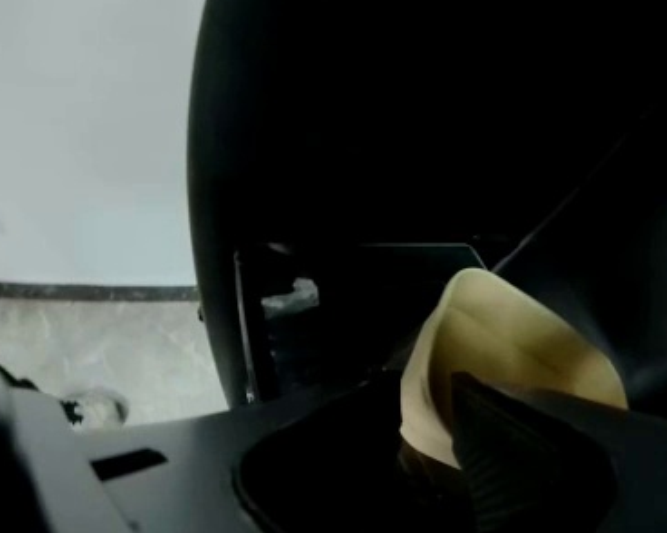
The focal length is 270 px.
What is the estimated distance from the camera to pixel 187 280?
2.470ft

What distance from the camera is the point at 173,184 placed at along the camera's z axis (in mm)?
516

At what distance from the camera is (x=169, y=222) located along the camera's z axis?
1.933 feet

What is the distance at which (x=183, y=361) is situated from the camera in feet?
2.31

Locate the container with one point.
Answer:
(522, 348)
